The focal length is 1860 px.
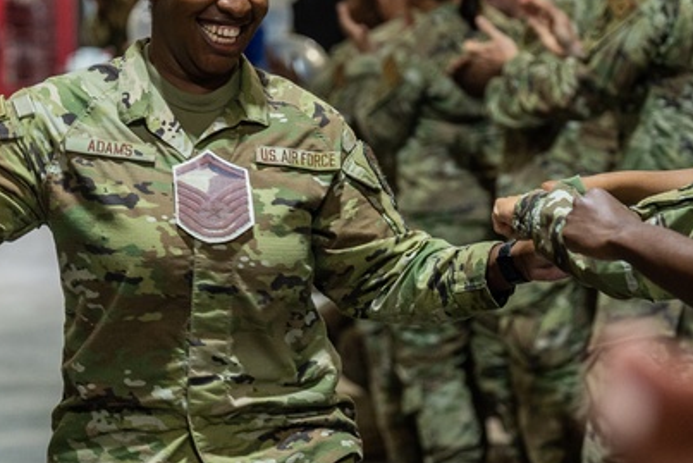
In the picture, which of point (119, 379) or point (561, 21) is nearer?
point (119, 379)

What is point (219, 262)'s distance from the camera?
9.83 feet

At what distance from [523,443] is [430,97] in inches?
46.9

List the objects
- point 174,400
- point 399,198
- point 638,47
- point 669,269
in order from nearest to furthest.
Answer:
point 669,269 < point 174,400 < point 638,47 < point 399,198

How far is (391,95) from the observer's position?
628 centimetres

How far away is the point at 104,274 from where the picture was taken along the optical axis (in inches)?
118

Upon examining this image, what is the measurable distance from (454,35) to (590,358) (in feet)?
5.31

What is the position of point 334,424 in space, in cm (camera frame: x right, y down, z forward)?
(-2, 32, 310)

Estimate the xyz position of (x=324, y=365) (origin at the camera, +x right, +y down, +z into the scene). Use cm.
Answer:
(-4, 22, 311)

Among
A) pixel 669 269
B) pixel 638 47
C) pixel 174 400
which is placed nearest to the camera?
pixel 669 269

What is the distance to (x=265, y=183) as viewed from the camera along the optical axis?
3.05m

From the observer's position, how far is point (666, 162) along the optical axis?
5.04 m

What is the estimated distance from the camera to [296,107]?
318 centimetres

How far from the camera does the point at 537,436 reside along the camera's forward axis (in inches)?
222

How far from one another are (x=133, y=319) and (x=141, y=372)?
9 cm

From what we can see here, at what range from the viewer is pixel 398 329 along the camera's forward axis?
242 inches

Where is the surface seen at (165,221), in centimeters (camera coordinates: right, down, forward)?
(-29, -2, 299)

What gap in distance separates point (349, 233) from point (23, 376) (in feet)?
20.7

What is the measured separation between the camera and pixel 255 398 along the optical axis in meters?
3.00

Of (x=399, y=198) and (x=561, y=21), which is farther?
(x=399, y=198)

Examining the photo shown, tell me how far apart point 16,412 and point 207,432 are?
5461 mm

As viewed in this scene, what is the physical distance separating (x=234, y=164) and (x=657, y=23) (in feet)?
7.38

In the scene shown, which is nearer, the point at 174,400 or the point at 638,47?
the point at 174,400
